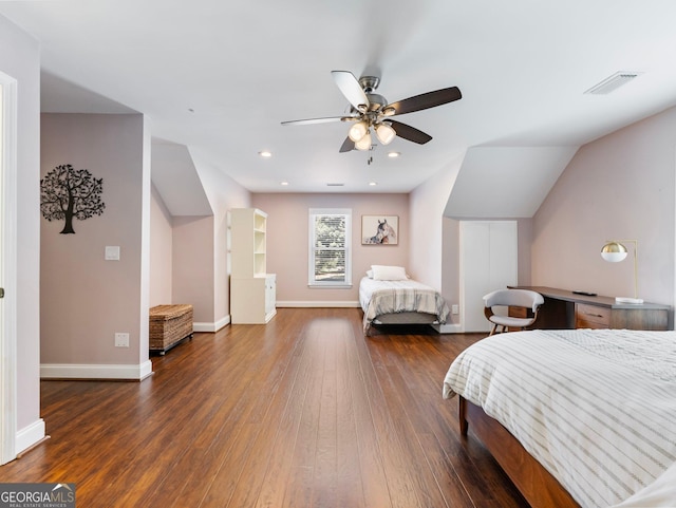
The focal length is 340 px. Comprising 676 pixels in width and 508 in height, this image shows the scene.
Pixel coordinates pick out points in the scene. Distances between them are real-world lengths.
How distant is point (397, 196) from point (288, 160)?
3210 mm

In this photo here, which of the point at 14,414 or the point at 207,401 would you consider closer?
the point at 14,414

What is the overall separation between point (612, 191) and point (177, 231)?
17.9 ft

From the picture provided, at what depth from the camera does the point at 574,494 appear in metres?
1.12

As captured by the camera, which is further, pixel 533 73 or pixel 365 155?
pixel 365 155

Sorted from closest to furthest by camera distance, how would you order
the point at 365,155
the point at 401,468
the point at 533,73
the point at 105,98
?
the point at 401,468, the point at 533,73, the point at 105,98, the point at 365,155

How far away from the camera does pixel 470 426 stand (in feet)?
6.86

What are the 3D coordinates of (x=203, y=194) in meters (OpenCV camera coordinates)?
(-1.85, -0.81, 4.63)

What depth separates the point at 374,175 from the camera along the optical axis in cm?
544

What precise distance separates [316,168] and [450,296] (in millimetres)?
2714

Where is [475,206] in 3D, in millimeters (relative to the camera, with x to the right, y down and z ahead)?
(1970, -679, 4812)

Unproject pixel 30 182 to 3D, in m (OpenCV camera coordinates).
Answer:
(-1.87, -0.44, 2.04)

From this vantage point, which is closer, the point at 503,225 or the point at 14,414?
the point at 14,414

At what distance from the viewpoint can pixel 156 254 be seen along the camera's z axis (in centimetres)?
463

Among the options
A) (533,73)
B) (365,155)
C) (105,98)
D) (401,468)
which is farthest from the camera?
(365,155)

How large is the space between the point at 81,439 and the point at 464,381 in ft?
7.81

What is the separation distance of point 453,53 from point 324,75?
870 mm

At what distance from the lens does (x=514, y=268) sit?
497 centimetres

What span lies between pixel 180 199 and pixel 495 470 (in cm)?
463

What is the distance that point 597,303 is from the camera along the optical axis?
10.4 feet

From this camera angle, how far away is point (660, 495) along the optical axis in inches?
28.1

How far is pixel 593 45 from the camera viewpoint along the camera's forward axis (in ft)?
6.72

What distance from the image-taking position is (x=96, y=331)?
3.12m
